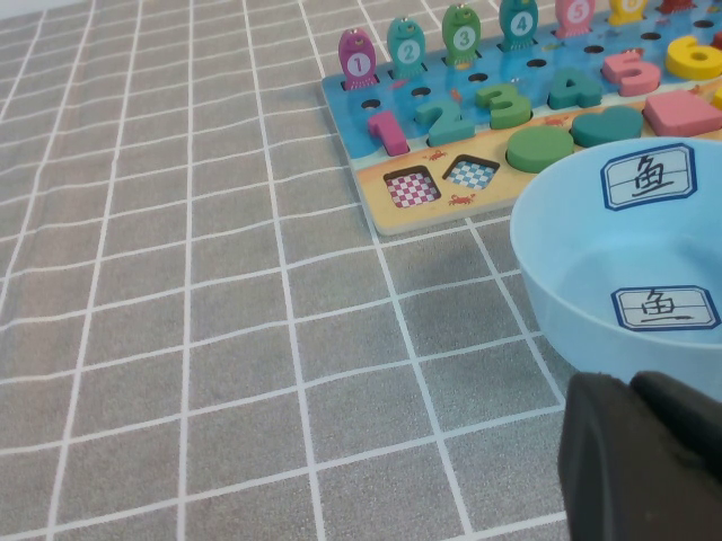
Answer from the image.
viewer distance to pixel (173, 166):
481 mm
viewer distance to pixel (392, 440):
279 mm
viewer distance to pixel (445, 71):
503 mm
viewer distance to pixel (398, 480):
265 mm
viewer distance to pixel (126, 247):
416 mm
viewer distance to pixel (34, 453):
305 mm
